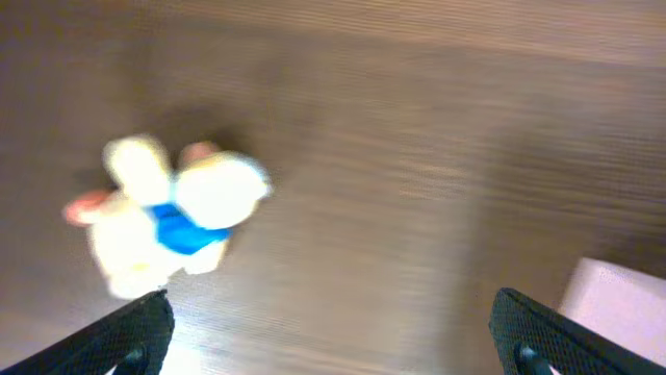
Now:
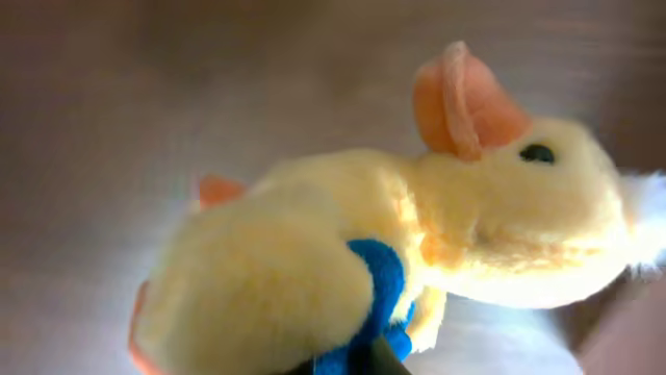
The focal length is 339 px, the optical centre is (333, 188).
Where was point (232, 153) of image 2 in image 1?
hidden
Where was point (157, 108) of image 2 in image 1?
hidden
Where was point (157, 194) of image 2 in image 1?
hidden
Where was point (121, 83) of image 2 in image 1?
hidden
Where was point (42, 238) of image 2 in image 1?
[52, 271]
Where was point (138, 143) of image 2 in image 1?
hidden
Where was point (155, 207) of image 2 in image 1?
hidden
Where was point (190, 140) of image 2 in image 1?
hidden
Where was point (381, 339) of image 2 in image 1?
on the gripper
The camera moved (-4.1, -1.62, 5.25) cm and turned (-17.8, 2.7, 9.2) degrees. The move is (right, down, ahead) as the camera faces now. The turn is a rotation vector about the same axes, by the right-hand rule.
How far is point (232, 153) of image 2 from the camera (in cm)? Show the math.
Same point in image 1: hidden, so can't triangulate
Depth ≈ 21.2 cm
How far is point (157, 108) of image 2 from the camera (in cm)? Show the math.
Same point in image 1: hidden, so can't triangulate
Depth ≈ 20.3 cm
